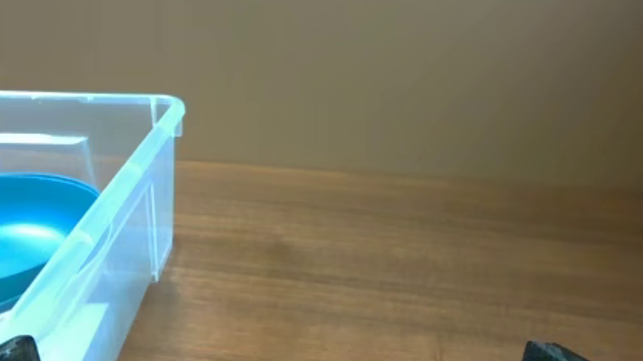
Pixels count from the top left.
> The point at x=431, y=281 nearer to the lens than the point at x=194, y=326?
No
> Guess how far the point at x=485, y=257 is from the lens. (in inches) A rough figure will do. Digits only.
19
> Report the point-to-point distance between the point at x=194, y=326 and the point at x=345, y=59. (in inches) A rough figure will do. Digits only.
14
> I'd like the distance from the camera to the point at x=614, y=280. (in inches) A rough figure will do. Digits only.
18
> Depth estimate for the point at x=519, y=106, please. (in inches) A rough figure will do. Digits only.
23
